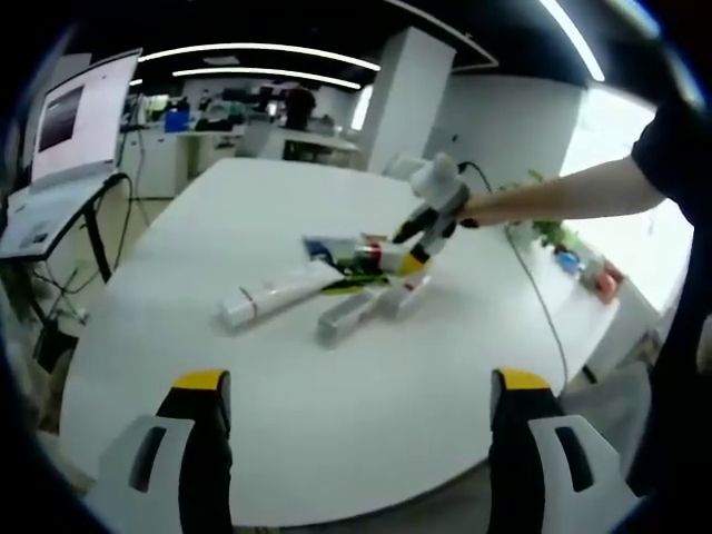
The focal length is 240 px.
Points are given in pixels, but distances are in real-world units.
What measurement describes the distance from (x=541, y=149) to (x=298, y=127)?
347.2 centimetres

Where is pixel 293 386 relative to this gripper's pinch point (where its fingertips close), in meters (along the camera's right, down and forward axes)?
(-0.066, 0.070, 0.083)

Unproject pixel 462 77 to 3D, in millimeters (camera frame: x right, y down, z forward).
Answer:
(1648, -3090, 2693)

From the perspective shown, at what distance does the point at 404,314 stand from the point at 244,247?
29.0cm

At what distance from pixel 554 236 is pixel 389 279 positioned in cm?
93.1

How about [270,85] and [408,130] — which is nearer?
[408,130]

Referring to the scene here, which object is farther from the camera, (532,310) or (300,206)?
(300,206)

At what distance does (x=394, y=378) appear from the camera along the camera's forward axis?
0.246m

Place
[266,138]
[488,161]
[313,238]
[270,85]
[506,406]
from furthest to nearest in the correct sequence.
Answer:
[270,85], [488,161], [266,138], [313,238], [506,406]

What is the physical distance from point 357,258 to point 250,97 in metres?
5.765

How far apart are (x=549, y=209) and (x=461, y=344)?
24.4 centimetres

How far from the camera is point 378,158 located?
277.5 centimetres

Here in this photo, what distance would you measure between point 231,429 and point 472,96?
405.5 cm

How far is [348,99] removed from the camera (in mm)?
4665

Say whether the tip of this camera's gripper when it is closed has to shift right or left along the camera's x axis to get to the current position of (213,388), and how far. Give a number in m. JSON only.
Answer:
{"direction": "left", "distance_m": 0.054}

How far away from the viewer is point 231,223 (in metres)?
0.433

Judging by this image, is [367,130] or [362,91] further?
[362,91]

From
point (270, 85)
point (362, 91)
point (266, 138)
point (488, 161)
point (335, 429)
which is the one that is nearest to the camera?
point (335, 429)

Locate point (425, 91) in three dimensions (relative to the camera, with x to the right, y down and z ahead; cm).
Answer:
(81.9, -223.3, 235.7)

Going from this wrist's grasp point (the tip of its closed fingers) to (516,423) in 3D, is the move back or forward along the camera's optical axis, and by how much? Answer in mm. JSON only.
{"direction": "back", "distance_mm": 65}

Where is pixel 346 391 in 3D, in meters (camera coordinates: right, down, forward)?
(-0.016, 0.129, 0.220)

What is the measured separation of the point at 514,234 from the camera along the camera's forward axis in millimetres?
936

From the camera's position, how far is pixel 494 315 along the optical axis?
39.7cm

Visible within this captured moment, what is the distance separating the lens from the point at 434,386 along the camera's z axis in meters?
0.246

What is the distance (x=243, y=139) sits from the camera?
1.735 m

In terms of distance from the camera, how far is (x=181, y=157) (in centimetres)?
178.8

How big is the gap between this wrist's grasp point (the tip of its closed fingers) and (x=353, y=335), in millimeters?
167
